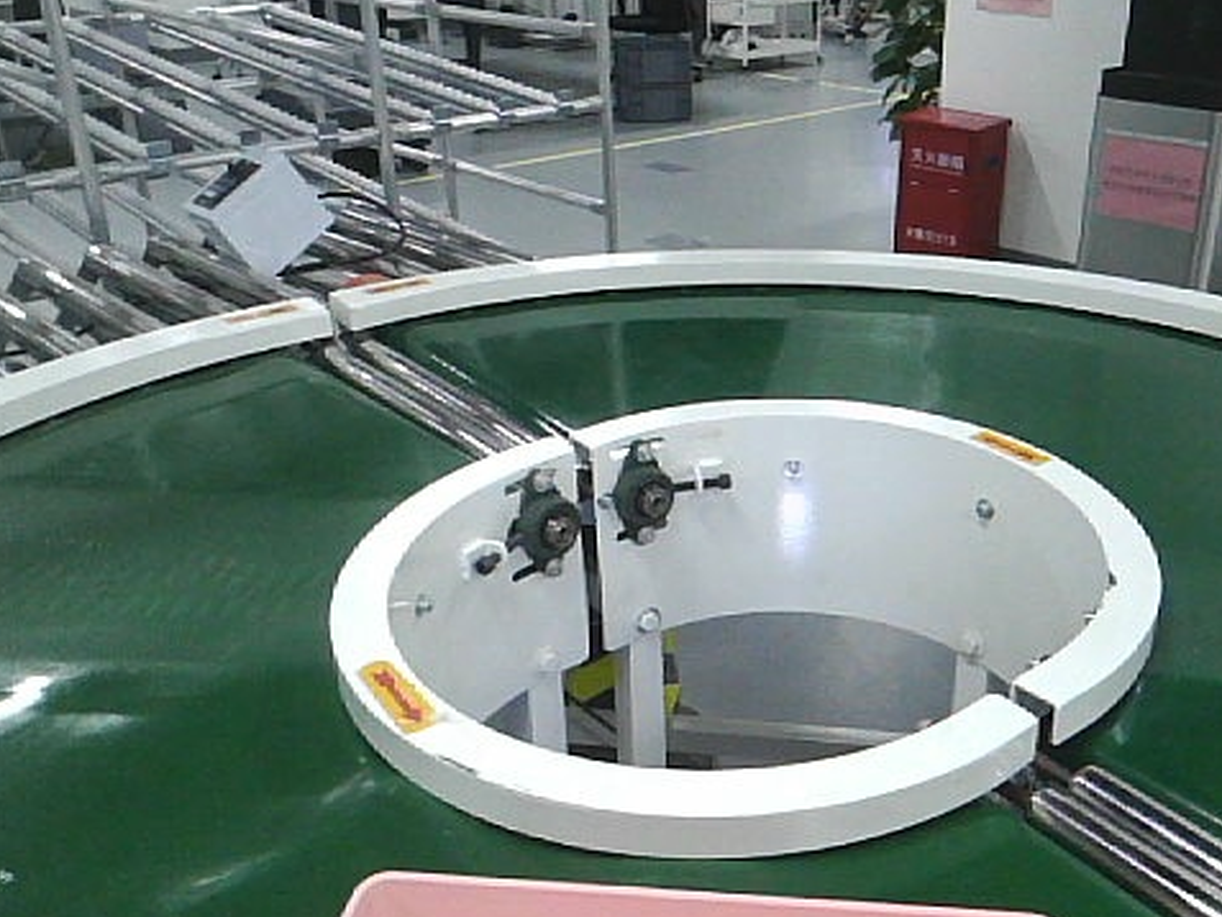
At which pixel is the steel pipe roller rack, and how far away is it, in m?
(85, 98), 2.029 m
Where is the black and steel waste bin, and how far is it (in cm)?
(1177, 154), 318.2 cm
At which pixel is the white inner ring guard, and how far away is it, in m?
(992, 549), 1.191 m
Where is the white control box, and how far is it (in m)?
(262, 206), 1.913 m
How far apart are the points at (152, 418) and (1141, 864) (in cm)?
113.4
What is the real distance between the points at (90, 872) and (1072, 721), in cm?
60.8
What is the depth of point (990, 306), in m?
1.669
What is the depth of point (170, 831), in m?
0.775
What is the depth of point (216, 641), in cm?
95.7
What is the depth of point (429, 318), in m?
1.601
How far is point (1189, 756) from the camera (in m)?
0.837
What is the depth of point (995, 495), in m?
1.164
